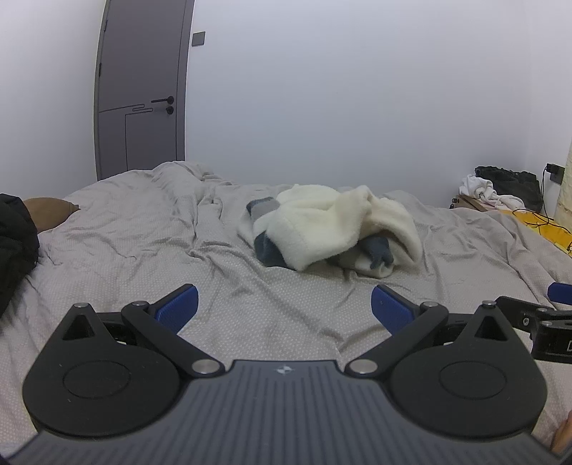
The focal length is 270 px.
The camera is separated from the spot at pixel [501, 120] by forty-three inches.
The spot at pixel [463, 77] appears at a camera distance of forty-two inches.
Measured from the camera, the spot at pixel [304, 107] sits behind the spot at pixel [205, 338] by thirty-nine inches.
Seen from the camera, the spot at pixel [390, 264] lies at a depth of twenty-one inches.
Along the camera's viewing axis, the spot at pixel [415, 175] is fifty-three inches out.
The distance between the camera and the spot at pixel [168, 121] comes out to sixty-two inches.
